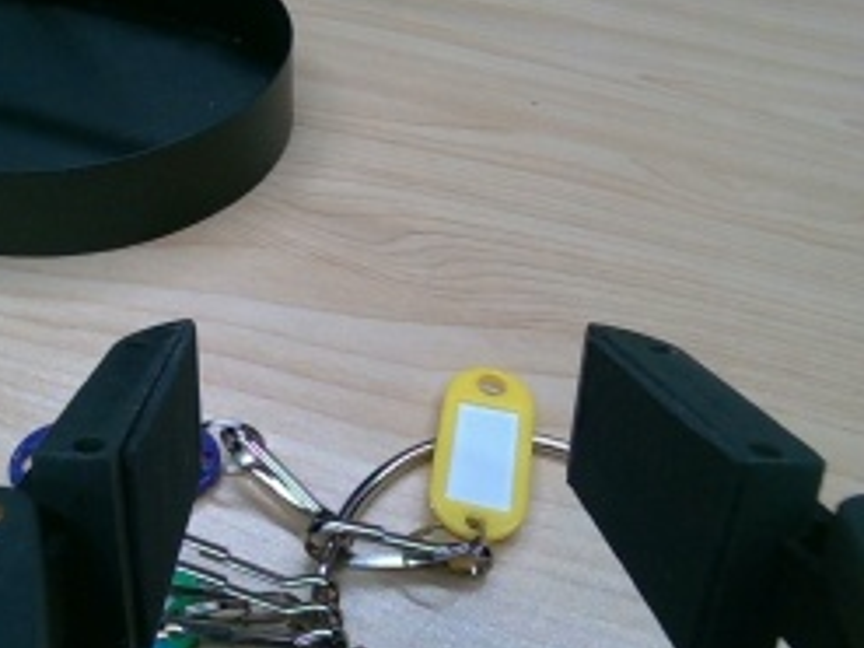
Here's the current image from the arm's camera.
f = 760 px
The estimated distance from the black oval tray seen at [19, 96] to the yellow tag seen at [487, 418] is 21.2 cm.
